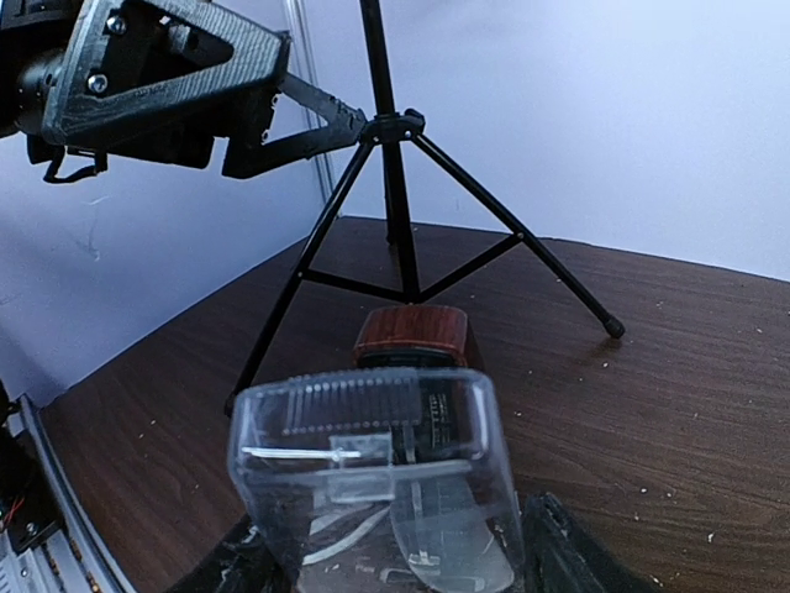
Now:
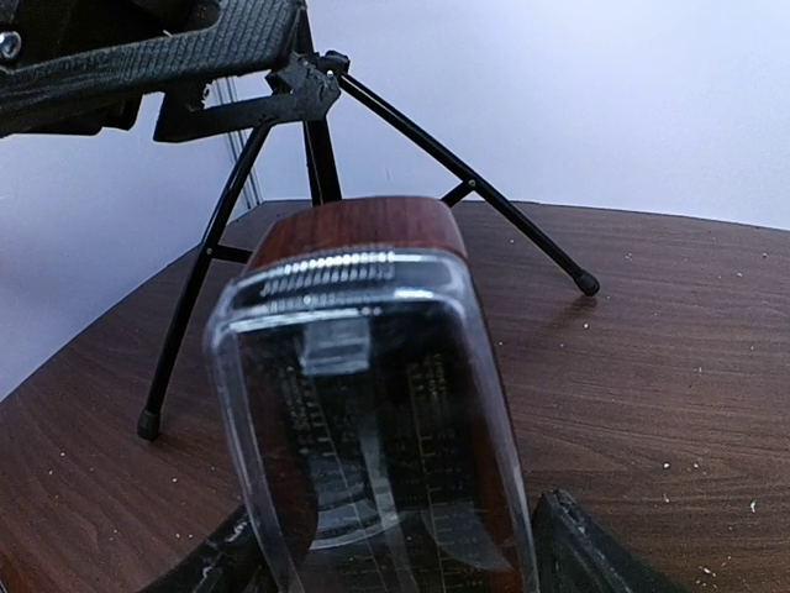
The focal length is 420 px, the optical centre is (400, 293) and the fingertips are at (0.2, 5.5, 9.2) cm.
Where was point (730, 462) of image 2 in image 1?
[700, 497]
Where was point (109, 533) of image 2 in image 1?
[191, 487]
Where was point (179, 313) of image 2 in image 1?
[273, 321]
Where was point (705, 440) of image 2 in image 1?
[683, 475]
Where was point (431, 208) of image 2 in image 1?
[454, 319]
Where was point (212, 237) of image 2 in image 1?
[303, 263]
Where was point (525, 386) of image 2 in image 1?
[542, 409]
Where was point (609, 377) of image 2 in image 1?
[614, 411]
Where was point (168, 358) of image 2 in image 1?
[259, 356]
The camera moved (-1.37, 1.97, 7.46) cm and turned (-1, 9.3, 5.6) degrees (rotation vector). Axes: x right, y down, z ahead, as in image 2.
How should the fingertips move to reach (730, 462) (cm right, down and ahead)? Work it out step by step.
Match in image 1: (700, 497)
Lens distortion: large, but it has little effect on this depth
Corrected for the turn = (700, 497) rotated by (1, -9.3, -5.6) degrees = (621, 445)
Disparity in x = 621 - 730 = -109 px
Pixels from centre = 621 - 400 = 221 px
Depth = (focal length * move right - pixels from centre * move ahead) / disparity = (420 * (-1.37) - 221 * 7.46) / (-109) = (-575.4 - 1648.66) / (-109) = -2224.06 / (-109) = 20.4 cm
Right of the camera ≈ 22.0 cm
Down from the camera ≈ 11.3 cm
From the fingertips = (right, down, depth) - fingertips = (22.0, 11.3, 20.4) - (0.2, 5.5, 9.2) = (21.8, 5.8, 11.2) cm
Would the fingertips close on that exact spot? no
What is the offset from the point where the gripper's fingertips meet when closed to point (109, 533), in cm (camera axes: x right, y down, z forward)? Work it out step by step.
Match in image 1: (191, 487)
Lens distortion: too large to triangulate
Depth ≈ 21.0 cm
Right of the camera ≈ -20.4 cm
Down from the camera ≈ 16.7 cm
From the fingertips = (right, down, depth) - fingertips = (-20.4, 16.7, 21.0) - (0.2, 5.5, 9.2) = (-20.6, 11.2, 11.8) cm
Would the fingertips close on that exact spot? no
